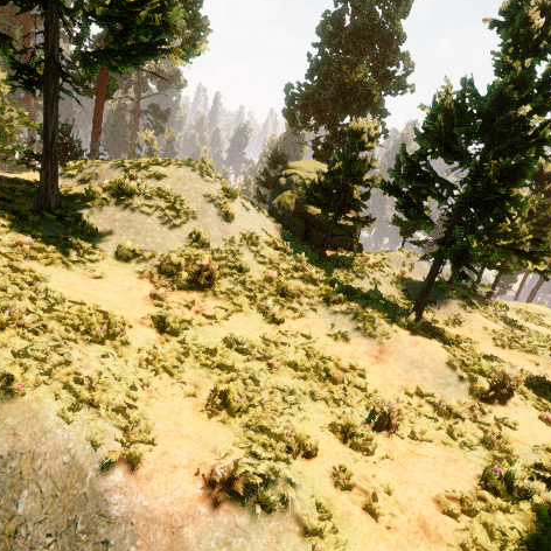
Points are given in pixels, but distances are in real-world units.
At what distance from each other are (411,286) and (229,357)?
42.3 ft

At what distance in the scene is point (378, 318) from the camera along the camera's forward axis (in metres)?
10.7

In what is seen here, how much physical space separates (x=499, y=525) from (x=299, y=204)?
16.7 m

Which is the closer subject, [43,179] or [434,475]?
[434,475]

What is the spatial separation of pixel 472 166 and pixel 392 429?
28.2 ft

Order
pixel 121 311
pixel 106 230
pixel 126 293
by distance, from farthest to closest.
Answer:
pixel 106 230, pixel 126 293, pixel 121 311

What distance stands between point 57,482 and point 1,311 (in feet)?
10.3

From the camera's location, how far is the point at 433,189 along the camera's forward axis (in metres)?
12.5

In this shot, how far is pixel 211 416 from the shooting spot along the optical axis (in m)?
5.87

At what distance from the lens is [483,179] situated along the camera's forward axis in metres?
10.5

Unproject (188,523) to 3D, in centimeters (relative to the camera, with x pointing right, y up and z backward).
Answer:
(-94, -270, -384)

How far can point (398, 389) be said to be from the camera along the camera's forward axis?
839cm

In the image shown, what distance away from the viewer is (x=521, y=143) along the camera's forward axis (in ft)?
37.1

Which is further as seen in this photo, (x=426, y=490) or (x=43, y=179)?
(x=43, y=179)

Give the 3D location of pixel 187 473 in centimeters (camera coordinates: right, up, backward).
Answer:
(-103, -232, -419)

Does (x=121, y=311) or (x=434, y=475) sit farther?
(x=121, y=311)

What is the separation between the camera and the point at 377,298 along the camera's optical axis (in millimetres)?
11495

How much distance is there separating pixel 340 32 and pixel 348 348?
32.2 metres

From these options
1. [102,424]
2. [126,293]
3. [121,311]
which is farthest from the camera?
[126,293]

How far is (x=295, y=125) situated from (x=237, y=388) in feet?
111

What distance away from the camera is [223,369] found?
730 cm

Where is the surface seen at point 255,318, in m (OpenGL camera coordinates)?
(-0.54, -1.18, -9.95)

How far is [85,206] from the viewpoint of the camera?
38.6ft
